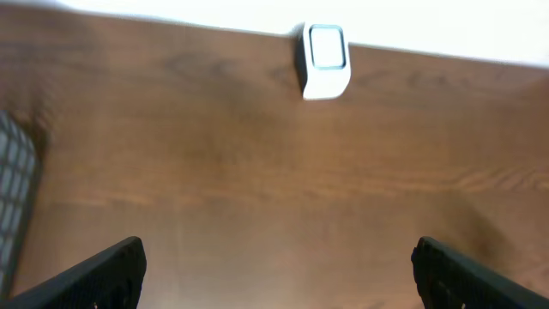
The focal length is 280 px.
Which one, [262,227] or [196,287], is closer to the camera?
[196,287]

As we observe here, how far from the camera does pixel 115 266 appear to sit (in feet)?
0.259

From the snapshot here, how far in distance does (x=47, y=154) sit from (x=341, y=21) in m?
0.570

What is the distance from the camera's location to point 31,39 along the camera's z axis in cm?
46.6

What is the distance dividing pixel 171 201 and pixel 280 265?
0.200 m

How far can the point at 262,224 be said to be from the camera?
0.458 m

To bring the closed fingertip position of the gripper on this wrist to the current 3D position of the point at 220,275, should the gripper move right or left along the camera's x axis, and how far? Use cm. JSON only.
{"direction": "left", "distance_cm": 8.4}

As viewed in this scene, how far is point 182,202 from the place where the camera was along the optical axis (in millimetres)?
440

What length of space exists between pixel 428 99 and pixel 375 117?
159mm

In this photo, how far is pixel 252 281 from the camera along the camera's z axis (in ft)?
1.398

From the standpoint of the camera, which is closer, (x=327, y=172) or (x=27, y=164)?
(x=27, y=164)

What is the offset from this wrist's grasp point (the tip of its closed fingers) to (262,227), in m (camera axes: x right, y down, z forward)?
(-0.023, 0.084, 0.361)

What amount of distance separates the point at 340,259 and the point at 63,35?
618mm

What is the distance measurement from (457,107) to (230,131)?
1.762 ft

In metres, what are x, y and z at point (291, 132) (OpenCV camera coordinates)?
(0.028, -0.042, 0.526)

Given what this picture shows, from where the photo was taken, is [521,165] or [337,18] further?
[521,165]

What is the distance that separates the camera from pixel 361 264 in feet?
1.558

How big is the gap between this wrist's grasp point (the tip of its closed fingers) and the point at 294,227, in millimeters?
385

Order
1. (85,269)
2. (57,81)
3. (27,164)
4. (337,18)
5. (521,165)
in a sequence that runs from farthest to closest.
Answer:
(521,165), (337,18), (57,81), (27,164), (85,269)

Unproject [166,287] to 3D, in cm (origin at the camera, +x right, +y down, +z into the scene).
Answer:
(-15.7, 19.1, 39.7)

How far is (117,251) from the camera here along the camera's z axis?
8.1 cm

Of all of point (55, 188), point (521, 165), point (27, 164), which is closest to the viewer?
point (27, 164)

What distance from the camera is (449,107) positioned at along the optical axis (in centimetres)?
64.6

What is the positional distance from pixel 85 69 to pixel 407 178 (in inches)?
24.61

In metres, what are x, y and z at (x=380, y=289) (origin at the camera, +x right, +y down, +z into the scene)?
(0.176, 0.228, 0.468)

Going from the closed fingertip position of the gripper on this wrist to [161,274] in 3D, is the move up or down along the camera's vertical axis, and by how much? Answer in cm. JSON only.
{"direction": "down", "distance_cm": 13.9}

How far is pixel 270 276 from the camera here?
1.427ft
